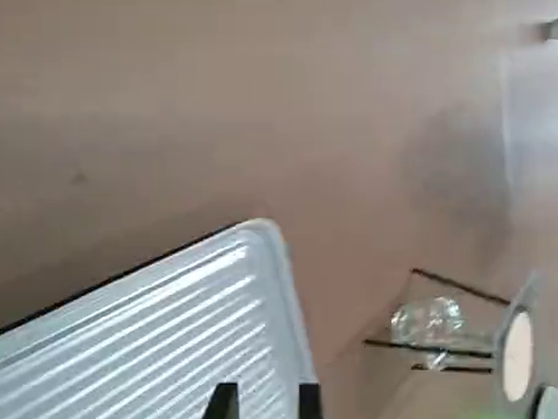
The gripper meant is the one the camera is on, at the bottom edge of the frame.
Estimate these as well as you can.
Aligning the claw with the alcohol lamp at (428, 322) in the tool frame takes 5.7 inches right and 2.6 inches down.
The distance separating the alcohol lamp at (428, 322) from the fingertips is 15.0 inches.
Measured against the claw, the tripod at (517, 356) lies right.
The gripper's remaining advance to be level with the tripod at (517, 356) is 12.6 inches.
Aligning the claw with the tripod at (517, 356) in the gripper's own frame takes 9.0 inches right and 3.7 inches down.
